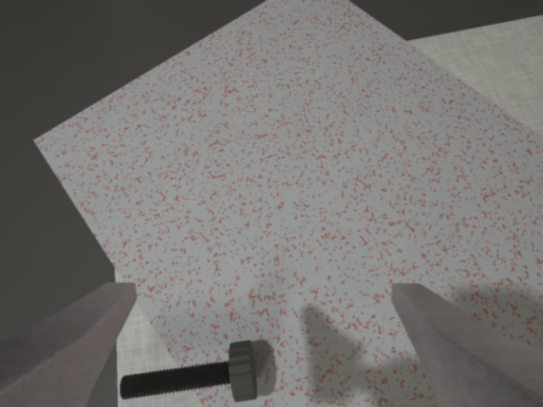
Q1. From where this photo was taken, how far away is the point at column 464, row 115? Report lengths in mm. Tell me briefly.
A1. 270 millimetres.

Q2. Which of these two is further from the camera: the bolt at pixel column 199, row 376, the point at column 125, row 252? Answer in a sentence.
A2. The point at column 125, row 252 is deeper.

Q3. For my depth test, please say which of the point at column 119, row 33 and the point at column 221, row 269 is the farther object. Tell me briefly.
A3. Looks like the point at column 119, row 33.

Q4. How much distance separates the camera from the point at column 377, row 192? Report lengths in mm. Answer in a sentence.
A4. The point at column 377, row 192 sits about 248 millimetres away.

